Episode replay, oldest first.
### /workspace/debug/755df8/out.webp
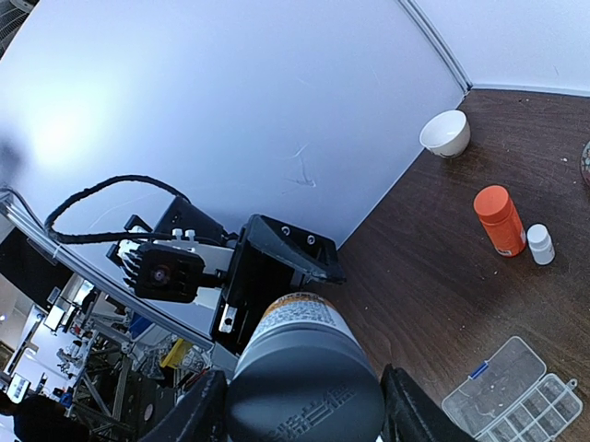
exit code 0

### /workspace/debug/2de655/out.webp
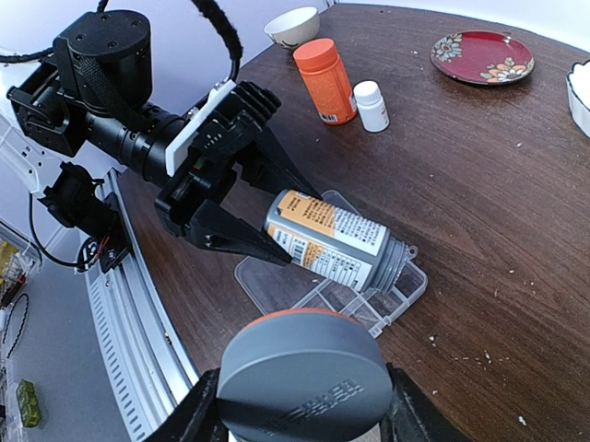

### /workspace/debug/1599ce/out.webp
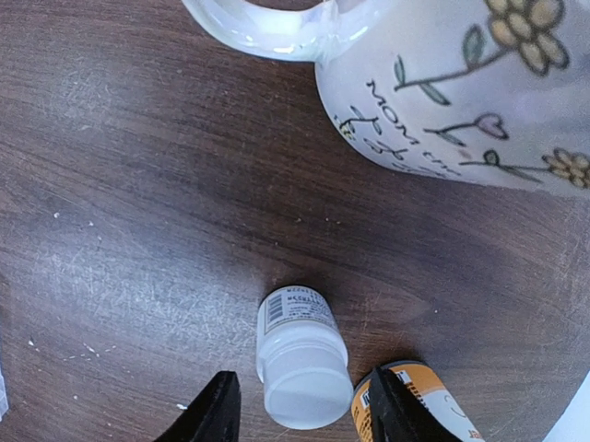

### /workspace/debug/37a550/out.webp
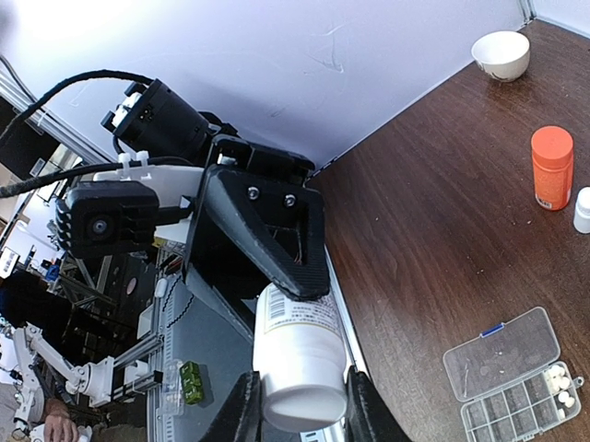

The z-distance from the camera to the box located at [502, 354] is 28.3 centimeters.
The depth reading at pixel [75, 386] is 67.0 centimeters.
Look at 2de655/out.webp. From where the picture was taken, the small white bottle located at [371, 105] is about 33.9 centimeters away.
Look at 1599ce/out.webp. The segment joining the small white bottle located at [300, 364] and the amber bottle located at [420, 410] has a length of 3.7 centimeters.
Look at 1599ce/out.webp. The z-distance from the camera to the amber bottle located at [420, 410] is 6.5 centimeters.
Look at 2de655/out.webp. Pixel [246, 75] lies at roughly 60.8 centimeters from the camera.
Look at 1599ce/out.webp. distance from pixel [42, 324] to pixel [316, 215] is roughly 16.7 centimeters
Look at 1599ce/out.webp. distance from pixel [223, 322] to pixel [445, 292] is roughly 11.5 centimeters
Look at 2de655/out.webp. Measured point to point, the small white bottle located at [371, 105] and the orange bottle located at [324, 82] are 6.2 centimeters apart.
